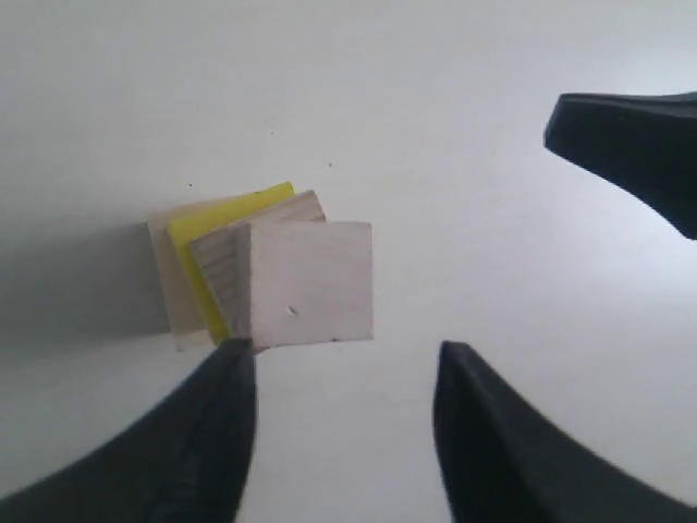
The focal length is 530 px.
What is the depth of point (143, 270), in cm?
36.1
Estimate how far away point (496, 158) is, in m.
0.454
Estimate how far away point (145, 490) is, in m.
0.077
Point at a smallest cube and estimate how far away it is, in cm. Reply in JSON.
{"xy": [301, 291], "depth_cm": 16.7}
